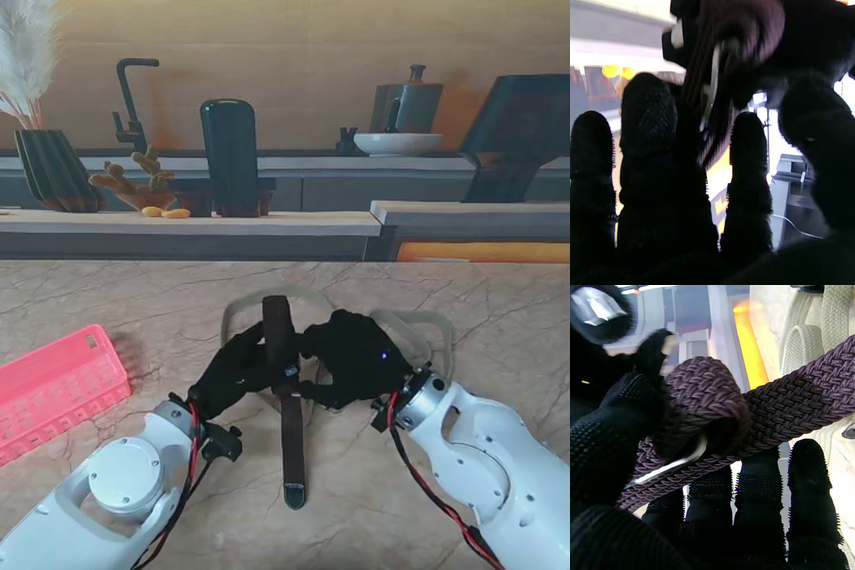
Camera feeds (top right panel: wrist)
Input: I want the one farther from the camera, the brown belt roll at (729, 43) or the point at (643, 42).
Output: the point at (643, 42)
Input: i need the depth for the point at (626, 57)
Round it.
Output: 51 centimetres
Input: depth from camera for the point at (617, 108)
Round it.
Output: 49 centimetres
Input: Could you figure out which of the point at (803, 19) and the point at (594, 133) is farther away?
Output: the point at (803, 19)
